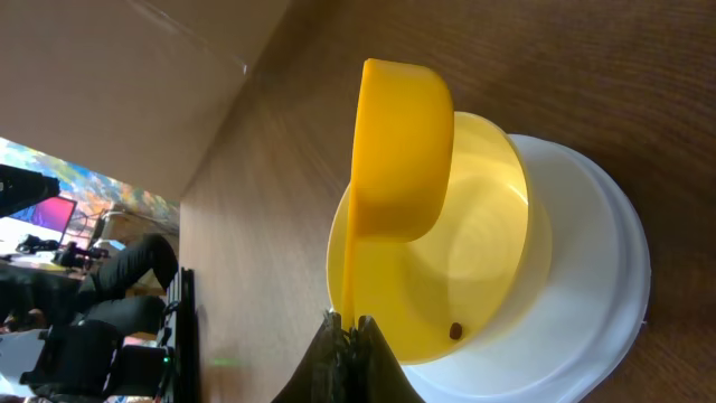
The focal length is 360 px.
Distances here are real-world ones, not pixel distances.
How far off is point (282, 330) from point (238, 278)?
15.8 centimetres

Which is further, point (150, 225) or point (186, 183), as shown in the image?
point (150, 225)

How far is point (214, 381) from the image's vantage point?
450 millimetres

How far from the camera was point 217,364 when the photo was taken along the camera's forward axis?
460 mm

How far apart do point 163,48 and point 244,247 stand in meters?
0.536

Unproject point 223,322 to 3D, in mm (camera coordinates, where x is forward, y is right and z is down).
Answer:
(489, -178, 165)

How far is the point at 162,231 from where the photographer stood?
2.649 metres

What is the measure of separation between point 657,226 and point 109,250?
254.8cm

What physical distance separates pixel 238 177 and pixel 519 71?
51.7 centimetres

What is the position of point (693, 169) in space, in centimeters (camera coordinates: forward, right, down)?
(16.7, 15.7, -1.4)

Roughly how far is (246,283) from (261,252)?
46 mm

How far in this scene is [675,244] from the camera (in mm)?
161

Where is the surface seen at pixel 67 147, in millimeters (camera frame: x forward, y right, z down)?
(817, -652, -122)

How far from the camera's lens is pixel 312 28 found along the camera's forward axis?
648 millimetres

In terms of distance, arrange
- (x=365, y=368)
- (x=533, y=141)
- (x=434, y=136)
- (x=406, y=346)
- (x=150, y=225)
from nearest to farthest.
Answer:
(x=365, y=368) < (x=434, y=136) < (x=406, y=346) < (x=533, y=141) < (x=150, y=225)

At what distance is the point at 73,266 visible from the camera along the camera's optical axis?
1.911 m

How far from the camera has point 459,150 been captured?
196 millimetres

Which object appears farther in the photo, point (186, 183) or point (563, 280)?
point (186, 183)

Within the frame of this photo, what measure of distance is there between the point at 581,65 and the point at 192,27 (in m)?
0.793

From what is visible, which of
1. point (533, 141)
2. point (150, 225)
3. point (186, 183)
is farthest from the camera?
point (150, 225)

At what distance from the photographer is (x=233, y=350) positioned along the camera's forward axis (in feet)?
1.439

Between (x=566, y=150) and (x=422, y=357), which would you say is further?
(x=566, y=150)

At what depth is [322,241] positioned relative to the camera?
377 millimetres
